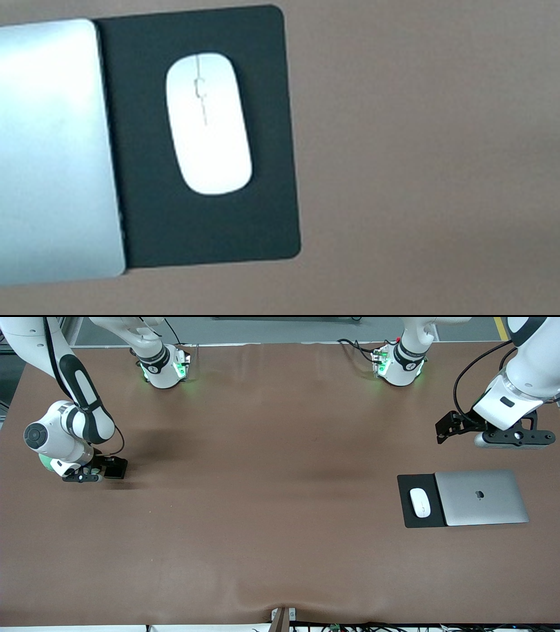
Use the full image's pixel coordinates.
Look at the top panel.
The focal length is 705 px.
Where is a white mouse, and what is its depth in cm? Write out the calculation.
Pixel: (210, 122)
Edges: (196, 53), (219, 194)
Apparent size = √((219 - 196)² + (194 - 53)²) = 143 px
Real size ≈ 11.5 cm
Distance = focal length · real size / apparent size = 705 · 11.5 / 143 = 56.7 cm
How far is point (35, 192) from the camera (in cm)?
57.4
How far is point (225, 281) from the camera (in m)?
0.590
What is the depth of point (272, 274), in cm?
58.9
